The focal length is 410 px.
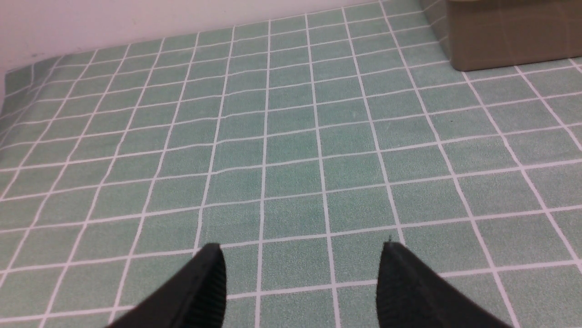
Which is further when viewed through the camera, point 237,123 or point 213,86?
point 213,86

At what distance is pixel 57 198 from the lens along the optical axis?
0.359 metres

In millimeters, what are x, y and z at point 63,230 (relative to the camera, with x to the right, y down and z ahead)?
(-183, 49, 331)

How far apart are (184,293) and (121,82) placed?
1.522 feet

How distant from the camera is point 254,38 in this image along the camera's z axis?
1.716 ft

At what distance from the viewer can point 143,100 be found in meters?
0.456

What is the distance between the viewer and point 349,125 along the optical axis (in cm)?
36.9

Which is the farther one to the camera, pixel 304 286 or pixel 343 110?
pixel 343 110

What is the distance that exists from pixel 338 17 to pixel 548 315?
1.359 feet

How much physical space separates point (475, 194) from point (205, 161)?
220 millimetres

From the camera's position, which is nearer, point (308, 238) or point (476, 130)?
point (308, 238)

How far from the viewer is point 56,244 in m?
0.321

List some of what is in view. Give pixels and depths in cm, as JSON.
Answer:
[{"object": "box", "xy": [509, 36], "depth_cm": 36.0}]

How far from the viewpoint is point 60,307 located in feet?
0.915

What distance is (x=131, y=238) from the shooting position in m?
0.313

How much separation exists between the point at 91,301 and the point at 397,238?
0.211 m

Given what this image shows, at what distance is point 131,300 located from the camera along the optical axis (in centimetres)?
27.5

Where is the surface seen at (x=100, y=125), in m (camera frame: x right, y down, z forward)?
(-0.202, -0.046, 0.433)
